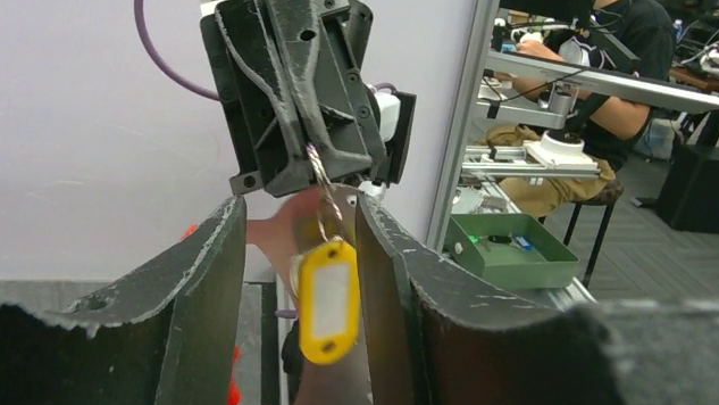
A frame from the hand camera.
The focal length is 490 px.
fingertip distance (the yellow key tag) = 29 mm
